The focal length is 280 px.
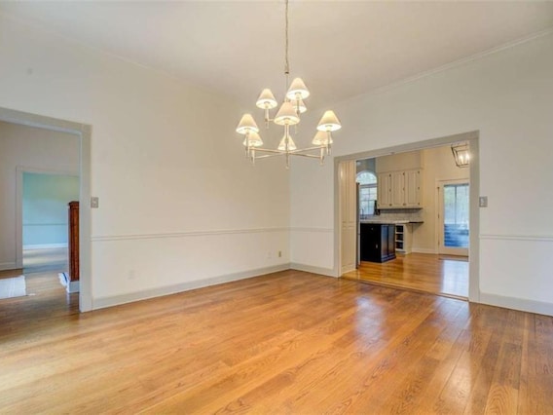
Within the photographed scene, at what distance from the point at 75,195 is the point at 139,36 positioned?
34.5 ft

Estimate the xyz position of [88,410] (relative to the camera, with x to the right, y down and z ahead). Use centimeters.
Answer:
(-113, 122, 165)

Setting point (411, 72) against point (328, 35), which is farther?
point (411, 72)

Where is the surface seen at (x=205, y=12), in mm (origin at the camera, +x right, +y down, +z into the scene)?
(-706, -1936, 2779)

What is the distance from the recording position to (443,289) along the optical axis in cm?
435

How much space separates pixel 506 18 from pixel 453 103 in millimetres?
1079

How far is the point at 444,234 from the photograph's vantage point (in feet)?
26.7

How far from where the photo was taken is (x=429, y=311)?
11.3ft

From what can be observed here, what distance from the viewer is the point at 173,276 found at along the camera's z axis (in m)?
4.12

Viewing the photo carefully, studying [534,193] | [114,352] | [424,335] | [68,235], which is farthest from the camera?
[68,235]

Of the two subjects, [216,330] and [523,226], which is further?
[523,226]

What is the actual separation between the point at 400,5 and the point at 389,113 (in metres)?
1.98

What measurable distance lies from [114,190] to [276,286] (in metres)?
2.74

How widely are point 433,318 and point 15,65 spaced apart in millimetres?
5282

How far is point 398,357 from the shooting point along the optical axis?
2.36 metres

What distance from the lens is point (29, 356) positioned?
89.0 inches

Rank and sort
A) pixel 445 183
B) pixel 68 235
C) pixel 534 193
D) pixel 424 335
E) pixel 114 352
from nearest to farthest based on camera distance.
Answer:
pixel 114 352 < pixel 424 335 < pixel 534 193 < pixel 68 235 < pixel 445 183

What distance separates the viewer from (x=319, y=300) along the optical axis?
3.86m

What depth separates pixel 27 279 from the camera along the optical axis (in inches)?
192

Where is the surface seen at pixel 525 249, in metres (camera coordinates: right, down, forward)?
(2.96, 0.51, 3.52)

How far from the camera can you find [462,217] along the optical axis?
7.95 meters

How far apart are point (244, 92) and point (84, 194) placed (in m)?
2.82
